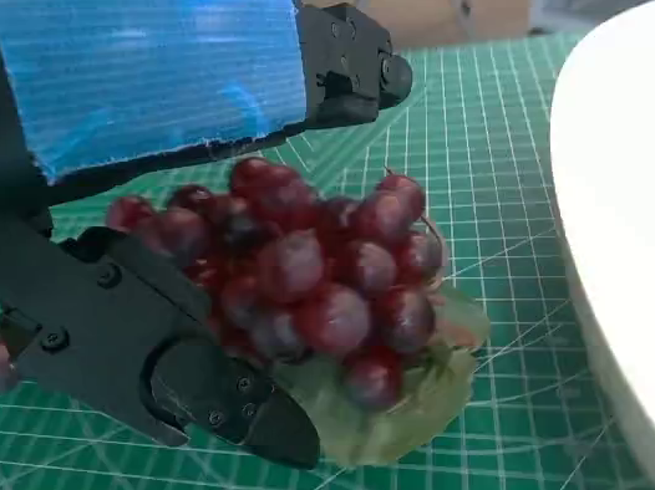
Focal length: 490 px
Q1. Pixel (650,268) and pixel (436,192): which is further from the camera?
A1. pixel (436,192)

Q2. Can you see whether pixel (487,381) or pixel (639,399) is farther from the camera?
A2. pixel (487,381)

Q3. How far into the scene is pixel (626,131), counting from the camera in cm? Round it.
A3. 18

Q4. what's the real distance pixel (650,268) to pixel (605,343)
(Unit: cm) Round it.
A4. 9

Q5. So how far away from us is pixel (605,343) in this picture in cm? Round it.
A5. 10

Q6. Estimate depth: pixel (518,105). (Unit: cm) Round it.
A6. 26

